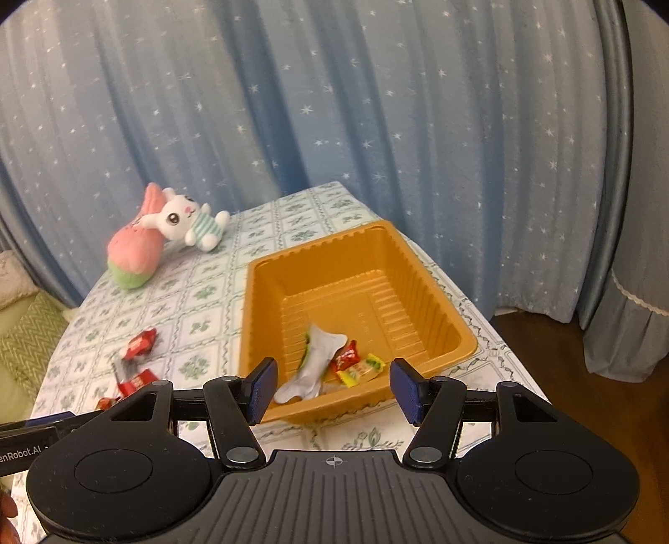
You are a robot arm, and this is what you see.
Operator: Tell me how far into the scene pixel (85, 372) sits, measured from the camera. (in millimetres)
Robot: 440
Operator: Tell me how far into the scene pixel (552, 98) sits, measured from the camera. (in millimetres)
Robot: 665
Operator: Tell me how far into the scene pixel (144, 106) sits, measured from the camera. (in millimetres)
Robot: 697
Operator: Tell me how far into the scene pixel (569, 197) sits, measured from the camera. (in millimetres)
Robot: 829
